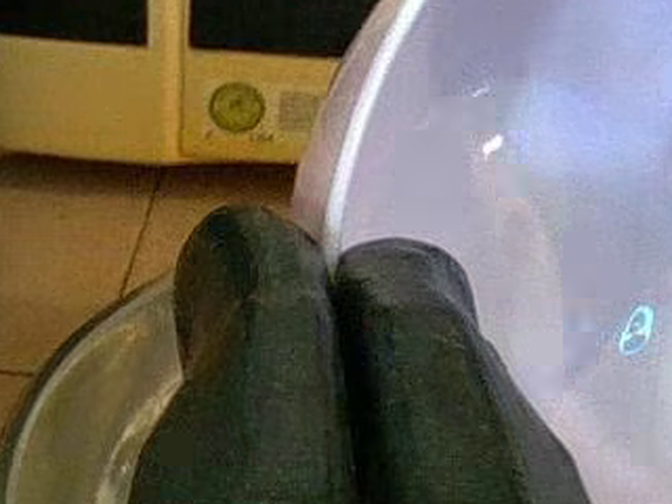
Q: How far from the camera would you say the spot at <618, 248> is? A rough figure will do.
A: 0.18 m.
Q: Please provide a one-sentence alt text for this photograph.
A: Two dark gripper fingers are positioned at the rim of a pale, shiny, rounded object.
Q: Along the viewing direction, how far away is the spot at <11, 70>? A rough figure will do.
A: 0.28 m.
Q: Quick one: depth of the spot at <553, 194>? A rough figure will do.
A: 0.17 m.
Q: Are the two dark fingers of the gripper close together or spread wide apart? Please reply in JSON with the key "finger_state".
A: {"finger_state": "close together"}
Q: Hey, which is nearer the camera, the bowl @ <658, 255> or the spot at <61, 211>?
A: The bowl @ <658, 255>.
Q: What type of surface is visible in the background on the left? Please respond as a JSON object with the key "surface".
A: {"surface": "tiles"}
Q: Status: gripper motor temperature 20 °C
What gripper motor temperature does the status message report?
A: 20 °C
